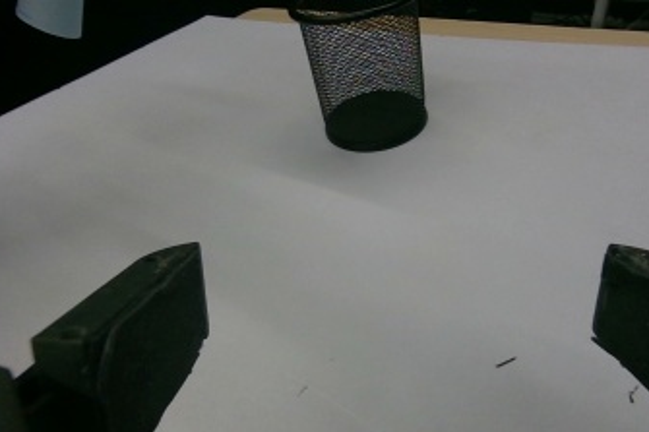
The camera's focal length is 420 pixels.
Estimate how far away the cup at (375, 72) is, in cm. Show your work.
True span: about 7.3 cm
Edges: (314, 78), (420, 69)
Span in the image = sqrt((420 - 314)^2 + (78 - 69)^2) = 106 px
Distance from the camera = focal length * true span / span in the image = 420 * 7.3 / 106 = 28.9 cm
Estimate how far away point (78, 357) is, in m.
0.054
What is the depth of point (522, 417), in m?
0.168
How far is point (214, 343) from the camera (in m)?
0.218
